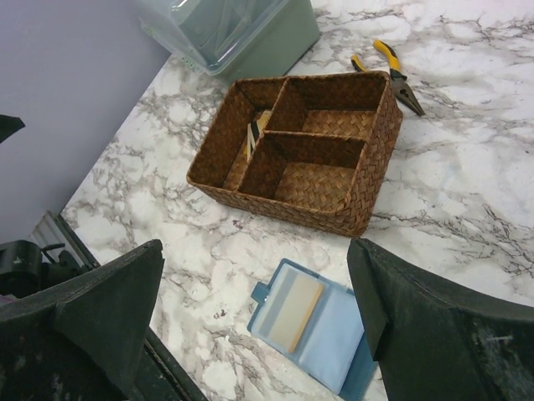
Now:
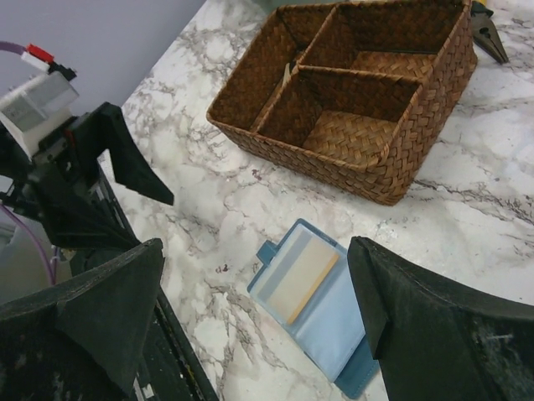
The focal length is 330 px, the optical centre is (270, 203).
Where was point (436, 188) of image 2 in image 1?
[390, 218]
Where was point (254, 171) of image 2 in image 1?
[234, 221]
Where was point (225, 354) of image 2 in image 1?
[237, 392]
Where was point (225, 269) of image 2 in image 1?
[223, 314]
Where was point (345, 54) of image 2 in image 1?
[299, 115]
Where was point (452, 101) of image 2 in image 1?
[389, 147]
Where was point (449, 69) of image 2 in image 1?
[384, 126]
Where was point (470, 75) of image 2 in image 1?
[399, 126]
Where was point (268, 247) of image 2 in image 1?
[260, 287]
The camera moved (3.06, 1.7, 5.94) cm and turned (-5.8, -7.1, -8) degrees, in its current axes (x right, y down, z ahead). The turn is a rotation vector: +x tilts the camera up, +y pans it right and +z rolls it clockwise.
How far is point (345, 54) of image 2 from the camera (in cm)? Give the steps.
In image 1: (299, 115)
Lens distortion: small
With the camera's turn undone = (299, 115) rotated by (5.8, 7.1, 8) degrees = (358, 84)
Parallax in y = 84 - 54 = 30 px
Pixels from centre = 84 - 203 = -119 px
Depth = (focal length · move down - pixels from centre · move ahead) / parallax = (330 · 1.7 - (-119) · 5.94) / 30 = (561 - (-706.86)) / 30 = 1267.86 / 30 = 42.3 cm
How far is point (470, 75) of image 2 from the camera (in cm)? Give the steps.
In image 1: (399, 126)
Lens distortion: small
With the camera's turn undone = (399, 126) rotated by (5.8, 7.1, 8) degrees = (466, 108)
Parallax in y = 108 - 75 = 33 px
Pixels from centre = 108 - 203 = -95 px
Depth = (focal length · move down - pixels from centre · move ahead) / parallax = (330 · 1.7 - (-95) · 5.94) / 33 = (561 - (-564.3)) / 33 = 1125.3 / 33 = 34.1 cm
